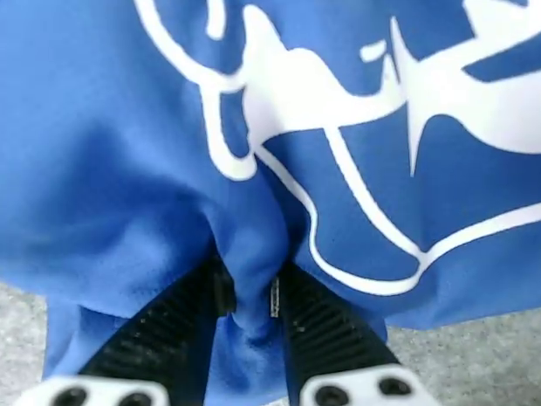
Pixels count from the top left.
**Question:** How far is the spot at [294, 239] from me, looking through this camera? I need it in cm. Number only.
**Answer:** 12.0

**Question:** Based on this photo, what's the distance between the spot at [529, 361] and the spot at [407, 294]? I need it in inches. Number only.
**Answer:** 2.1

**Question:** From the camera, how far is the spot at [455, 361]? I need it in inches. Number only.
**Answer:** 5.3

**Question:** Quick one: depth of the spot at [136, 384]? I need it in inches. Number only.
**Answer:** 3.0

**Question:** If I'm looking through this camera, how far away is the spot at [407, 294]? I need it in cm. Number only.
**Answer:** 12.2

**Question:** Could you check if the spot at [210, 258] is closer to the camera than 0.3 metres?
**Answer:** Yes

